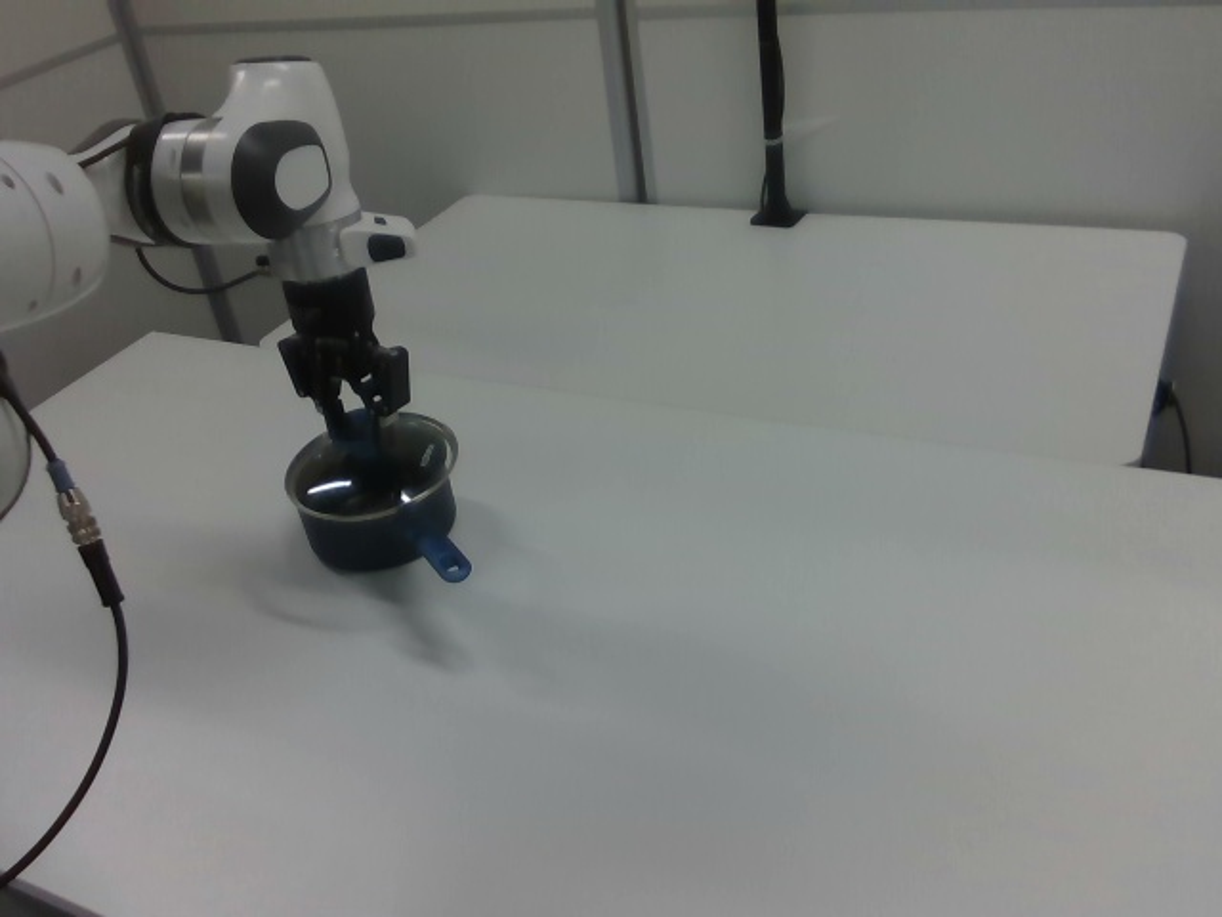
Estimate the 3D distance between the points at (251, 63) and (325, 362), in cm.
27.3
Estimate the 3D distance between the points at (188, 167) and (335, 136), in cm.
13.9
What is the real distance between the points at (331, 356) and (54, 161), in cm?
39.7
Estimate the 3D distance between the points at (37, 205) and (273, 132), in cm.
26.2
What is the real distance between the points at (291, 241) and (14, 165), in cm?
32.8
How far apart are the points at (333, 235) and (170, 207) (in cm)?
14.2
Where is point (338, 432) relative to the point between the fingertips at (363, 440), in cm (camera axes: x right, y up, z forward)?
-2.7, 0.8, 1.1
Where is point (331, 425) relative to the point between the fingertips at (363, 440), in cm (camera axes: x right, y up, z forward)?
-3.2, 1.5, 0.0
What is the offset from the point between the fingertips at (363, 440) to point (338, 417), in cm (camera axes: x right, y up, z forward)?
-2.6, 2.3, 0.7
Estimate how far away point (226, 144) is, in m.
0.876
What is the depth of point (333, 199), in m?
0.989
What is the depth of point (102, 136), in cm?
91.9
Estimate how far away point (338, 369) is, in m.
1.081
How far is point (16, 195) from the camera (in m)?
0.658
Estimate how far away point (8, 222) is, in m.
0.648
